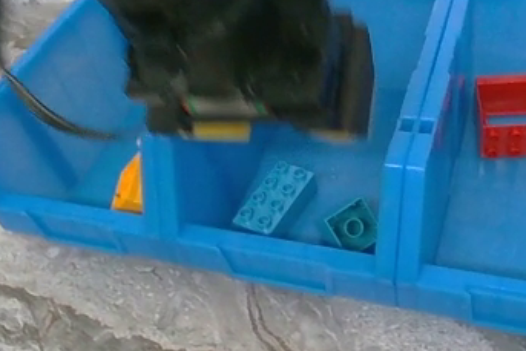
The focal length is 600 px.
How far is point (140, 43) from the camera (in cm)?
23.8
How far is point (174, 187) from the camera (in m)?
0.369
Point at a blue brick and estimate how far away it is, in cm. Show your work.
Location: (286, 189)
Opposite edges: (258, 187), (296, 217)
Apparent size = sqrt((296 - 258)**2 + (217 - 187)**2) = 48 px
Real size ~ 3.6 cm
Distance from the camera = focal length * real size / apparent size = 600 * 3.6 / 48 = 45.0 cm
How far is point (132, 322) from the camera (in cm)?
41.1
